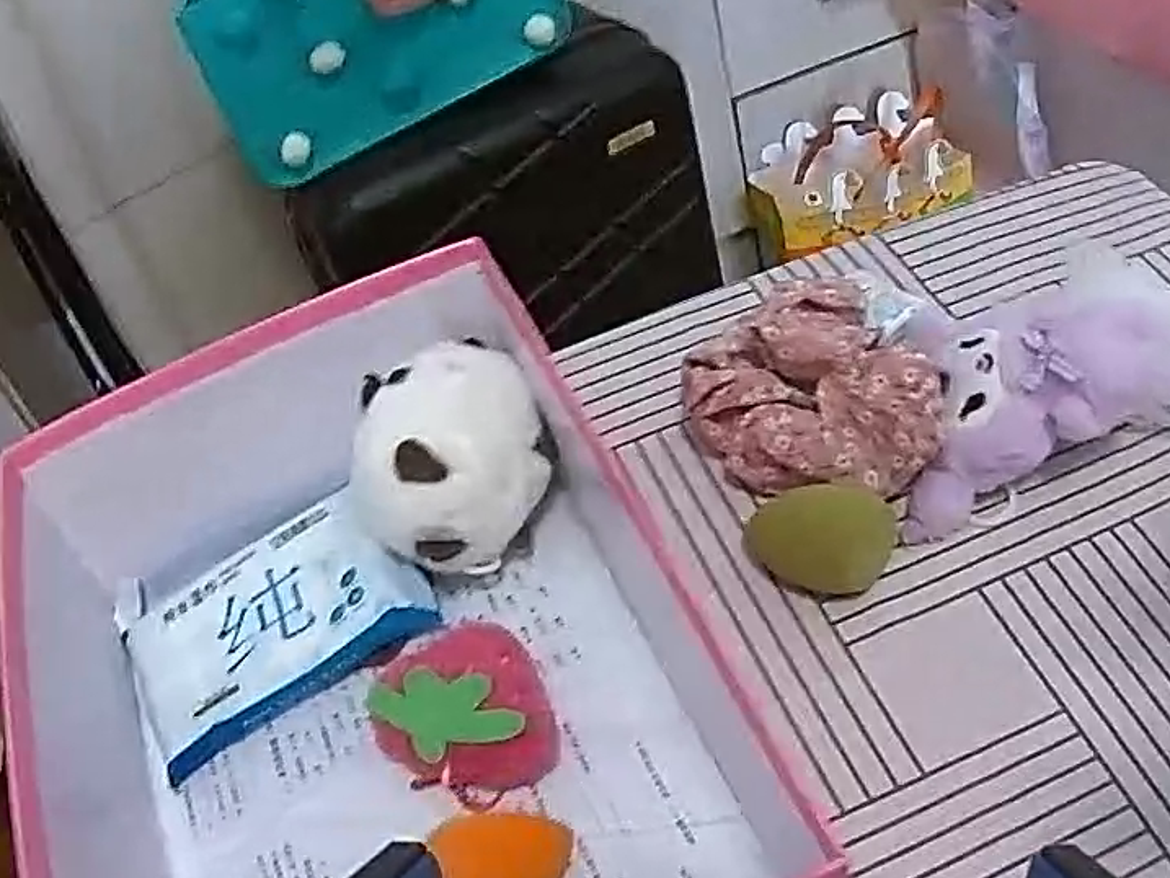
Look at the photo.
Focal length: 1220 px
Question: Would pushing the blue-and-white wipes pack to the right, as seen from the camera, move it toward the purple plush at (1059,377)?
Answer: yes

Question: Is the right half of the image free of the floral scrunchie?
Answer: no

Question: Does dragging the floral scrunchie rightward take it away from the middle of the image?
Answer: yes

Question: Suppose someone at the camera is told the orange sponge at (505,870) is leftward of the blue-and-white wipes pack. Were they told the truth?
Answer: no

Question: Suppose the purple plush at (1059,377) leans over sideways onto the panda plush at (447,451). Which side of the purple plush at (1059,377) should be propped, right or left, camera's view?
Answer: left

